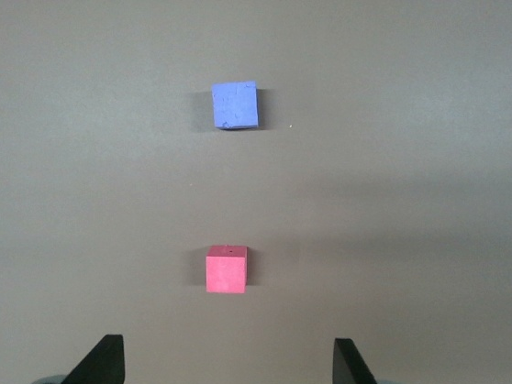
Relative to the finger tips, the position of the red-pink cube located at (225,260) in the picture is higher.
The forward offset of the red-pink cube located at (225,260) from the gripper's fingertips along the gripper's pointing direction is 378 mm.
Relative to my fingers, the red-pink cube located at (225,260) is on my left.
